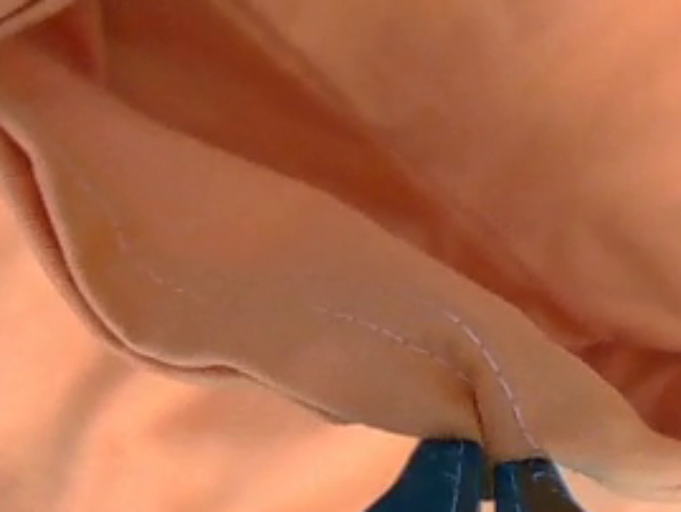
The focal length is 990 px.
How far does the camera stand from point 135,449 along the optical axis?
0.238m

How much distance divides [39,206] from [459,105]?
0.081m

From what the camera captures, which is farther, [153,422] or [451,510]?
[153,422]

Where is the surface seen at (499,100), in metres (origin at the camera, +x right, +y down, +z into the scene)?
(0.032, -0.031, 0.198)

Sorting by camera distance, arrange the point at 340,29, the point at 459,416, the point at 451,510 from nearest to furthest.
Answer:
the point at 451,510, the point at 459,416, the point at 340,29

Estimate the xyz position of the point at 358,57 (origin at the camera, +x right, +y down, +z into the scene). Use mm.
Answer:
(4, -39, 197)

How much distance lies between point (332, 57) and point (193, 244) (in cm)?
4.6

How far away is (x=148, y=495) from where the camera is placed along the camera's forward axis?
24.3 cm

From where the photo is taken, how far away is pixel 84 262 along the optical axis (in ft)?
0.588

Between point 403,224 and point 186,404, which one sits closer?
point 403,224

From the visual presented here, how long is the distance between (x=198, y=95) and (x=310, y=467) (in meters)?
0.089

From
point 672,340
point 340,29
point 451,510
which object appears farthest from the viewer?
point 672,340

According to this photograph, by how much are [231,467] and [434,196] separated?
0.081 m

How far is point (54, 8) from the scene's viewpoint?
18.6 cm

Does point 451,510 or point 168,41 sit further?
point 168,41

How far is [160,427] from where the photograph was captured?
23.6cm

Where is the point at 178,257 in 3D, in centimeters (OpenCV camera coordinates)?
(-2.8, 0.0, 18.5)

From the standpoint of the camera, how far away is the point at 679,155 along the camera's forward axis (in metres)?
0.200

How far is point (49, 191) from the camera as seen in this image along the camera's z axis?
0.592 ft

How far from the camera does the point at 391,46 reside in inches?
7.68

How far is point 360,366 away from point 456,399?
0.063ft

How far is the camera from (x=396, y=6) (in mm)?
191

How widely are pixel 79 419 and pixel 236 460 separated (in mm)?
36
